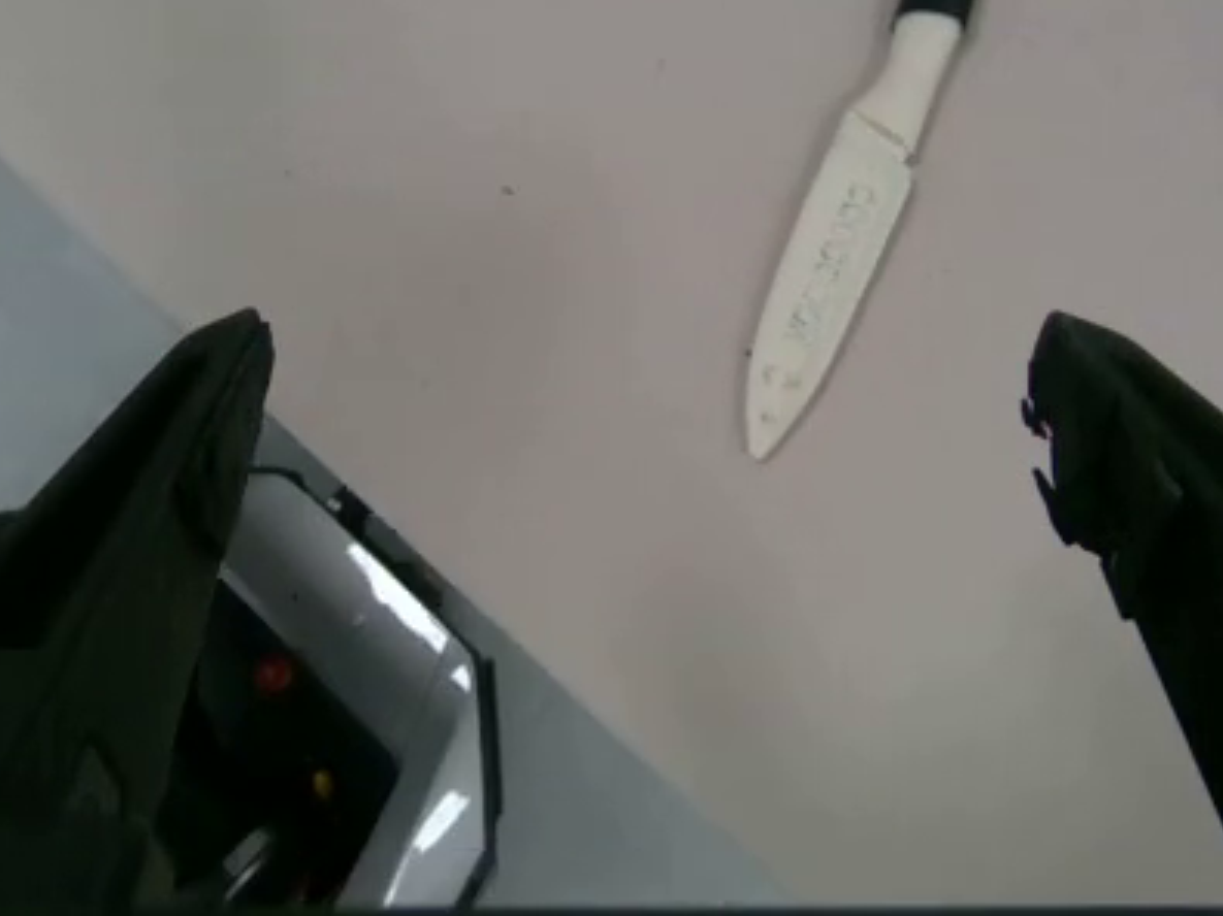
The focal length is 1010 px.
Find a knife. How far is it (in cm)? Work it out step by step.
Location: (859, 193)
Edge pixels: (823, 156), (909, 193)
Size in pixels = √((909 − 823)² + (193 − 156)²) = 94 px
Physical size ≈ 2.7 cm
Depth = focal length × physical size / size in pixels = 1010 × 2.7 / 94 = 29.0 cm
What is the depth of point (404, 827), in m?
0.817
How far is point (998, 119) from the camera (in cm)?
30.0
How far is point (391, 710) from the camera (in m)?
0.835
